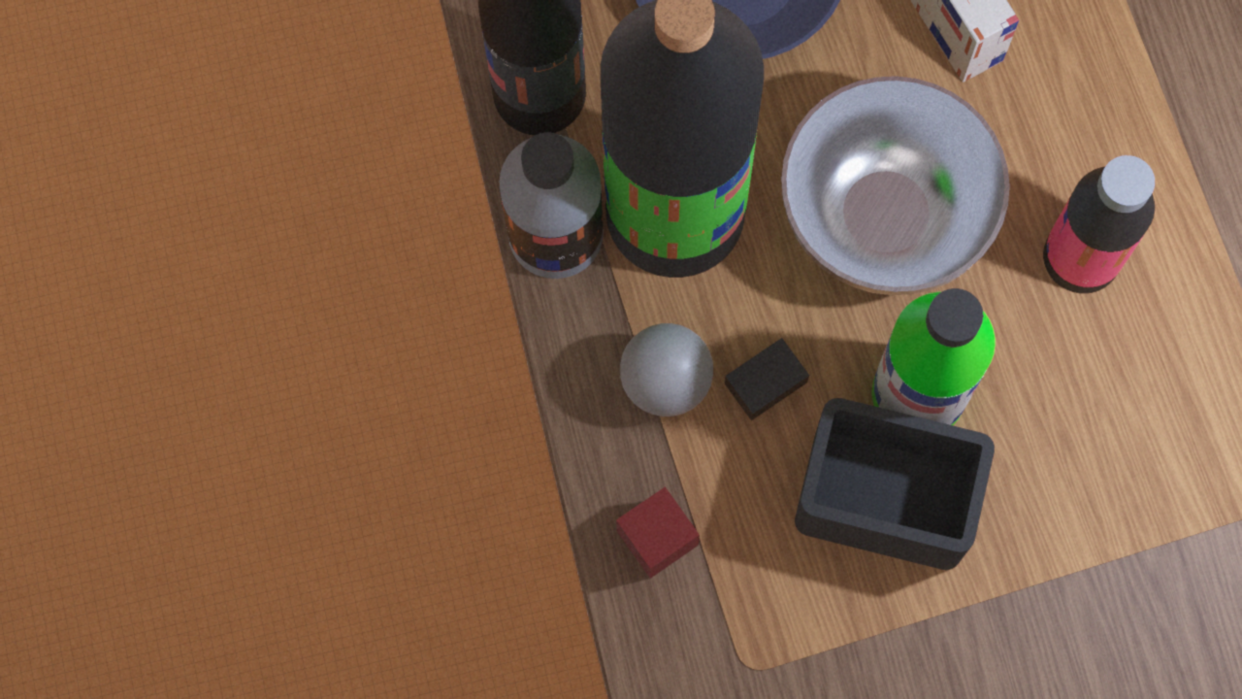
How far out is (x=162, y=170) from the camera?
94.39 inches

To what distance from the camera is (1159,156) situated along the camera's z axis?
1.473m

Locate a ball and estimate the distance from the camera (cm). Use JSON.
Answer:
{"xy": [667, 369], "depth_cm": 138.1}

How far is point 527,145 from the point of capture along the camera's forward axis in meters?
1.330

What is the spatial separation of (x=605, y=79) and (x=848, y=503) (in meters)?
0.331

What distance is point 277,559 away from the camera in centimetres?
229.0

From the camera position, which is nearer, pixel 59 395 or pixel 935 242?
pixel 935 242

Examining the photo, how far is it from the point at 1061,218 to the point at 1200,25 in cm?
19.9

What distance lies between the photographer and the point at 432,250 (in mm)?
2372

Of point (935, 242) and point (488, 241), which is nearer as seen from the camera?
point (935, 242)

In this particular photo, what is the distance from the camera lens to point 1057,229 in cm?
140.7

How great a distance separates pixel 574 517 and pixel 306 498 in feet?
3.068

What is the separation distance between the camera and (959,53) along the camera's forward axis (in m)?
1.465

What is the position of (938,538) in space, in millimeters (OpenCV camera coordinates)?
(184, 109, 1347)

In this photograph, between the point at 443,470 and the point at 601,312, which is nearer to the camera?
the point at 601,312

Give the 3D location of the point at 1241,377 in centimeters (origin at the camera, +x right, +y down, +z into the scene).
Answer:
(38.3, 1.7, 143.5)

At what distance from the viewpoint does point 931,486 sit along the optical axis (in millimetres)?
1415

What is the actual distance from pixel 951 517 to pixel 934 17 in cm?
31.9
